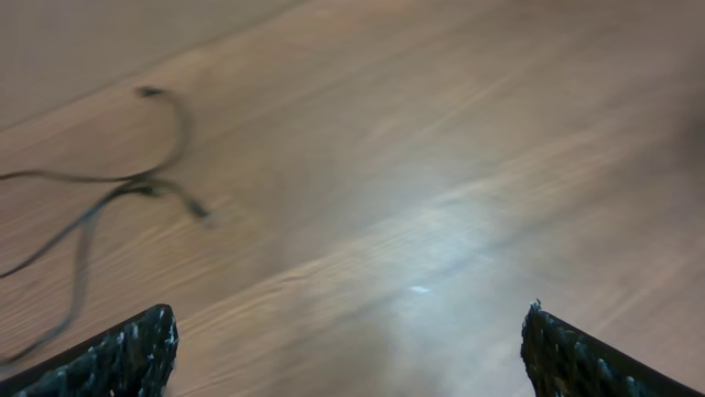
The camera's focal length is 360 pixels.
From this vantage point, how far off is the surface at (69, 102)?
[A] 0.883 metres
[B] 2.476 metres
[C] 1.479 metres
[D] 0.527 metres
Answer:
[D]
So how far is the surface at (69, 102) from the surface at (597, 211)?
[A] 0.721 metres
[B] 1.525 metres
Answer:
[A]
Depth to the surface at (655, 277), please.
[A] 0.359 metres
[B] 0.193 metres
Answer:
[A]
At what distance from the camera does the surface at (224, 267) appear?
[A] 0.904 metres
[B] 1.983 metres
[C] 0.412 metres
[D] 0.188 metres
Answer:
[C]
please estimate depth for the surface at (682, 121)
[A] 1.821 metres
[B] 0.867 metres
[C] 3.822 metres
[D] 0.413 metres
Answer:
[D]
